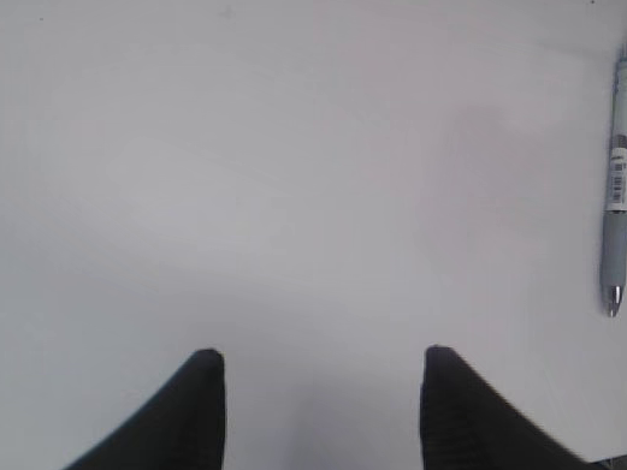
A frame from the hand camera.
In this photo, of the surface at 137,444 and the surface at 11,287, the one closer to the camera is the surface at 137,444.
Relative to the camera, the blue pen near 619,184 sits at a depth of 31 centimetres.
The estimated distance from the surface at 137,444 to the blue pen near 619,184 is 30 centimetres.
The scene depth at the surface at 537,7 is 32 centimetres.
The surface at 349,429 and the surface at 100,140 sit about 19 centimetres from each other.
Seen from the camera, the surface at 494,144 lies at a depth of 31 centimetres.
